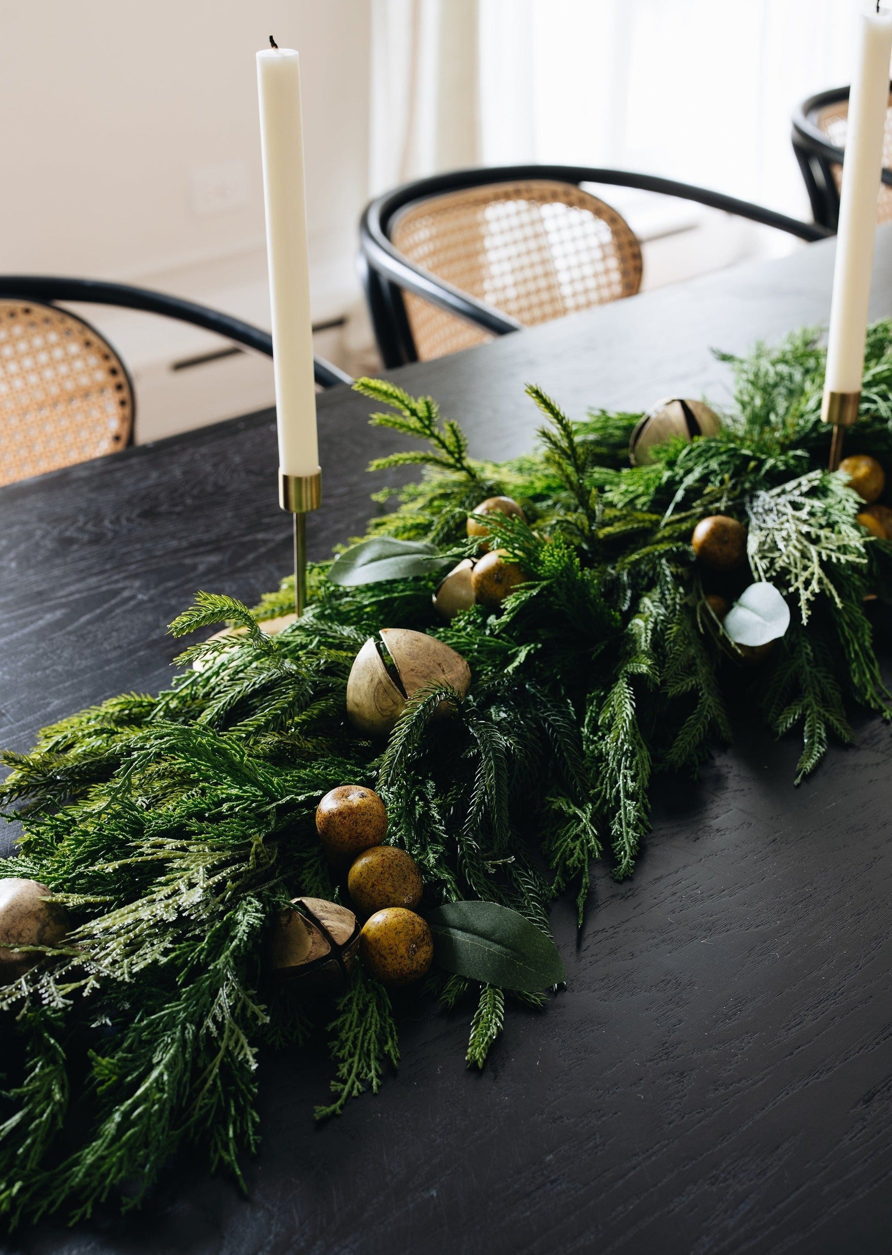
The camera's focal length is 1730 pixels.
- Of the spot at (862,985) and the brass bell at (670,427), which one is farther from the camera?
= brass bell at (670,427)
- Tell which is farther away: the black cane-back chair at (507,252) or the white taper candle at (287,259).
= black cane-back chair
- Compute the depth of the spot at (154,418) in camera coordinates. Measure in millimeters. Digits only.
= 2688
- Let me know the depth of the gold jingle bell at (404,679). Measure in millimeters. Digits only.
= 920
